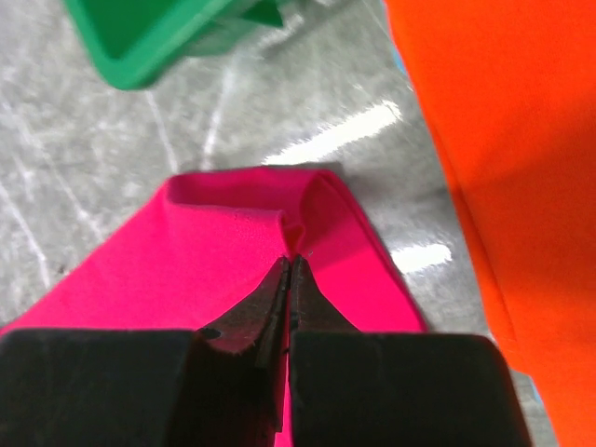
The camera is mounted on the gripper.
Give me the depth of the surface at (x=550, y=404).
About 13.5 cm.
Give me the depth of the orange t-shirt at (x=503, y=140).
About 11.3 cm.
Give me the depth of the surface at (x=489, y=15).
About 10.0 cm.
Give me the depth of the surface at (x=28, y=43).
About 26.4 cm.
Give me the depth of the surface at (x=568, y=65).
About 9.8 cm.
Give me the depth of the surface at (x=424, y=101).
About 11.9 cm.
